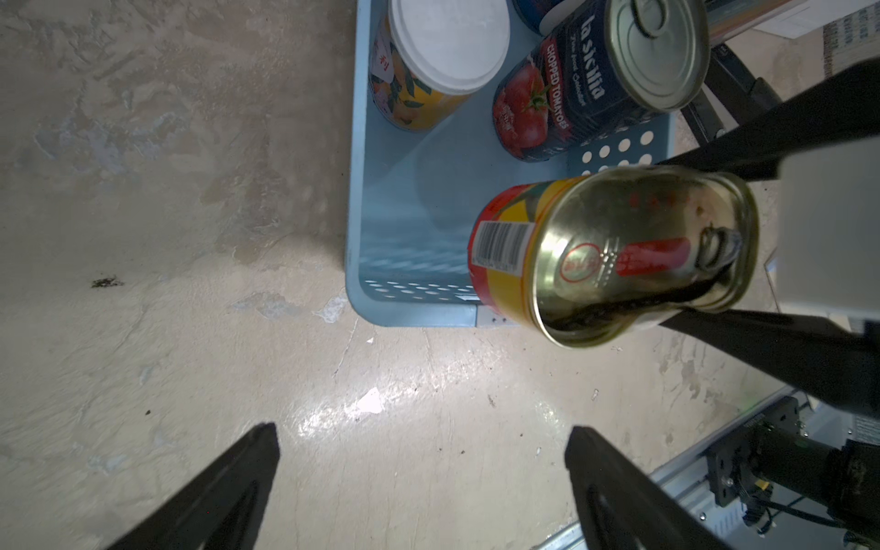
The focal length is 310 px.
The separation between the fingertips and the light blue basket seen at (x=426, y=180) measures 17.4 centimetres.
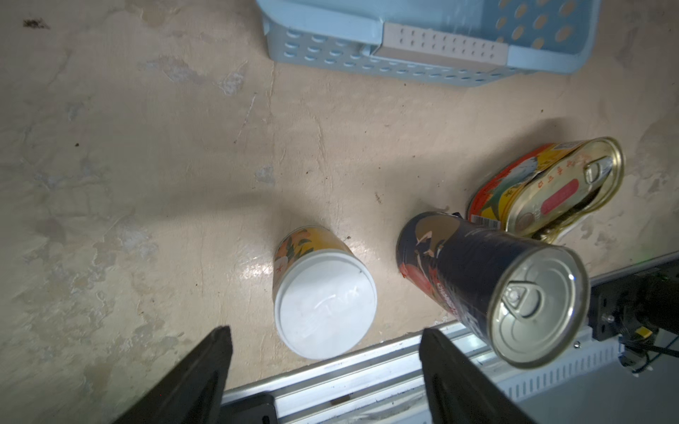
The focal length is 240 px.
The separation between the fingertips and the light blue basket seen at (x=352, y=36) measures 13.2 centimetres.
